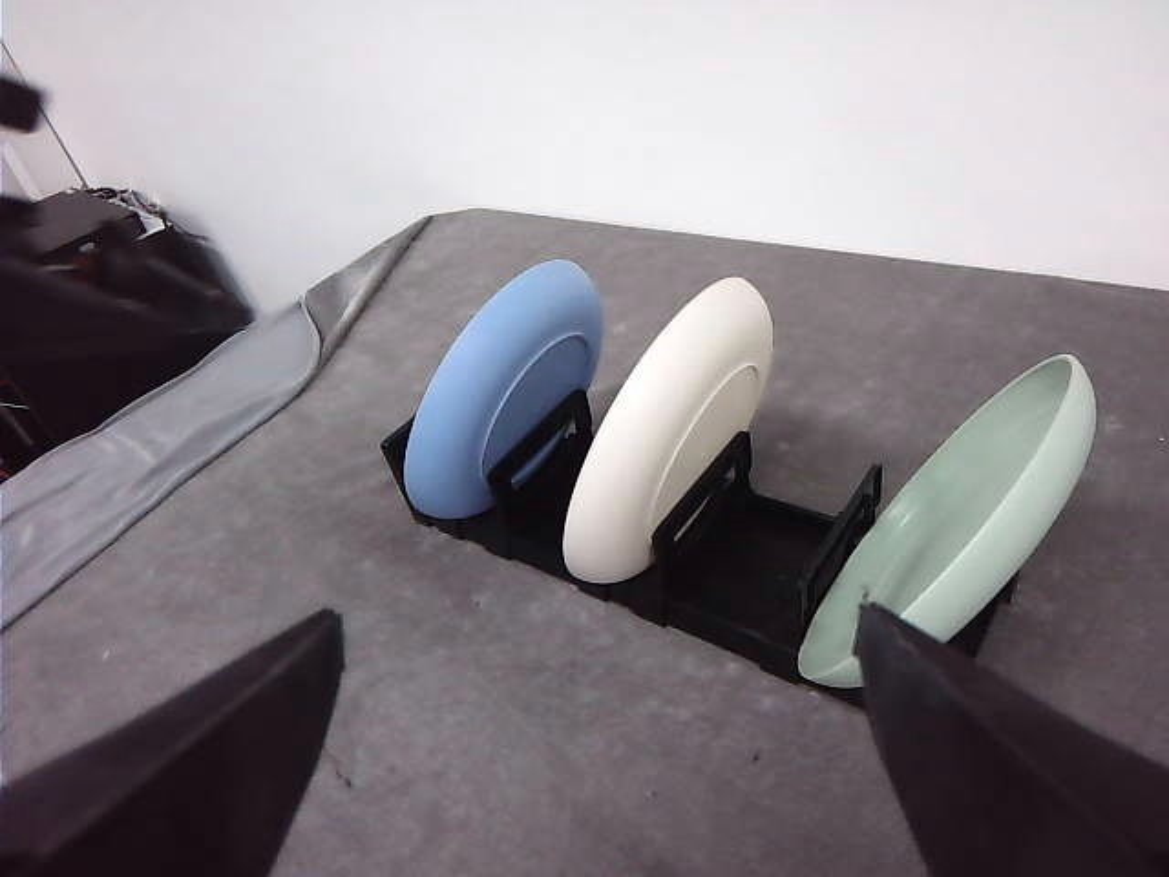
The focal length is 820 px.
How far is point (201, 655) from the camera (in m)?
0.579
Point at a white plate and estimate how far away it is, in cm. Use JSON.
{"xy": [674, 428], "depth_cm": 43.4}
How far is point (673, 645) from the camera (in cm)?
50.2
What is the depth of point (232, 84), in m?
1.321
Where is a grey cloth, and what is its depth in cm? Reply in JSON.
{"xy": [165, 455], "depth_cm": 78.9}
